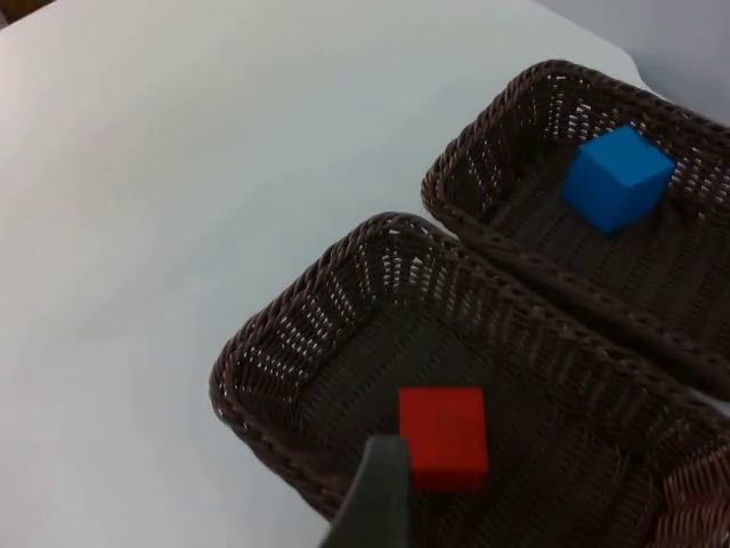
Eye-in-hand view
The z-distance from the camera to pixel (x=536, y=293) is 45.4 cm.
The estimated depth of pixel (x=172, y=362) from the camera is 50.5 cm.
Out of pixel (x=382, y=528) and pixel (x=164, y=178), the one further from the camera is pixel (x=164, y=178).
